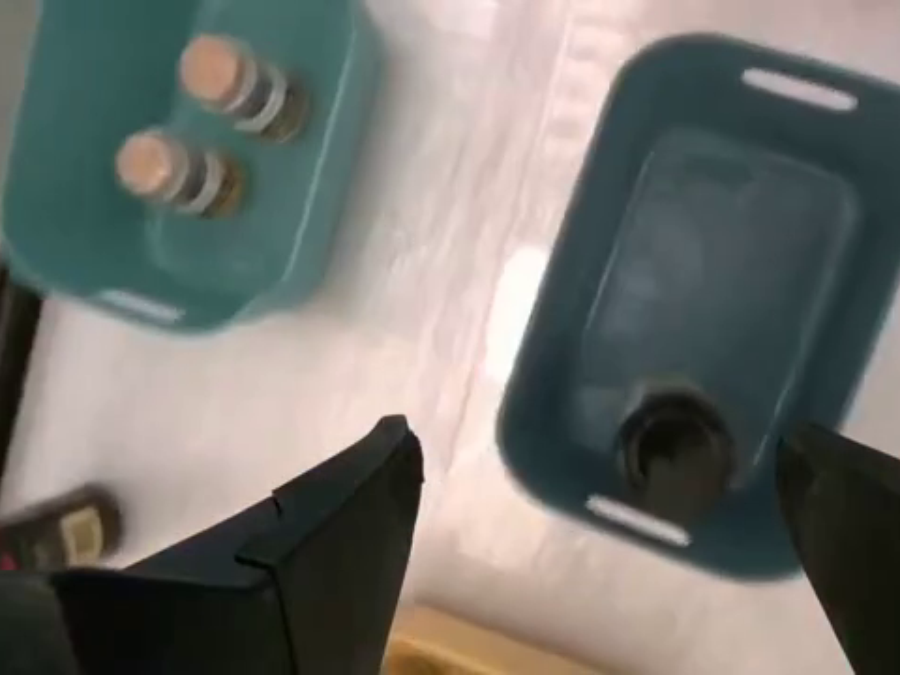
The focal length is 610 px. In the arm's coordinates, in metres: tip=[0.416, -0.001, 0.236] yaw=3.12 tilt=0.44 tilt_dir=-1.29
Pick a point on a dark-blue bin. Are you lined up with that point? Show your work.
Dark-blue bin: pixel (762, 282)
Spot straight below the gripper: (619, 408)
Gap right in the picture ≈ 0.074 m
Gap up in the picture ≈ 0.065 m
Picture right, in the arm's axes = (cos(yaw), sin(yaw)) = (cos(3.12), sin(3.12)) = (-1.000, 0.022)
Picture up, in the arm's axes = (-sin(yaw), cos(yaw)) = (-0.022, -1.000)
Move = gap right * picture right + gap up * picture up = 0.074 * (-1.000, 0.022) + 0.065 * (-0.022, -1.000) = (-0.075, -0.063) m
Target = tip + move = (0.416, -0.001) + (-0.075, -0.063) = (0.341, -0.064) m
Distance to move = sqrt((-0.075)^2 + (-0.063)^2) = 0.098 m
Lined up (within 0.02 m)? 0.098 >= 0.02, so no
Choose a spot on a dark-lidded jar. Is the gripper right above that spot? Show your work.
Dark-lidded jar: pixel (675, 445)
Spot straight below the gripper: (619, 408)
Gap right in the picture ≈ 0.021 m
Gap up in the picture ≈ -0.010 m
Picture right, in the arm's axes = (cos(yaw), sin(yaw)) = (cos(3.12), sin(3.12)) = (-1.000, 0.022)
Picture up, in the arm's axes = (-sin(yaw), cos(yaw)) = (-0.022, -1.000)
Move = gap right * picture right + gap up * picture up = 0.021 * (-1.000, 0.022) + (-0.010) * (-0.022, -1.000) = (-0.021, 0.010) m
Target = tip + move = (0.416, -0.001) + (-0.021, 0.010) = (0.395, 0.009) m
Distance to move = sqrt((-0.021)^2 + 0.010^2) = 0.023 m
Lined up (within 0.02 m)? 0.023 >= 0.02, so no
